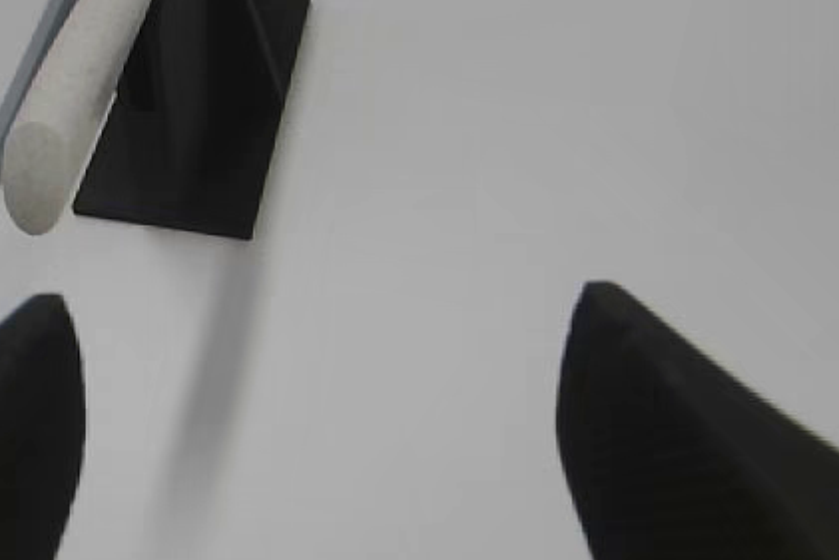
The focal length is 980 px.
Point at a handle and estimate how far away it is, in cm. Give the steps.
Position in the image: (66, 102)
Edge pixels: (52, 47), (118, 76)
Apparent size = sqrt((118 - 52)^2 + (76 - 47)^2) = 72 px
Real size ≈ 2.0 cm
Distance from the camera = focal length * real size / apparent size = 980 * 2.0 / 72 = 27.2 cm
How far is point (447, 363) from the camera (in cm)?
38.8
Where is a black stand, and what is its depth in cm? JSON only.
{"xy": [182, 156], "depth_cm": 40.3}
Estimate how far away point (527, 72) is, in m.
0.492
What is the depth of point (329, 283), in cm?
40.9
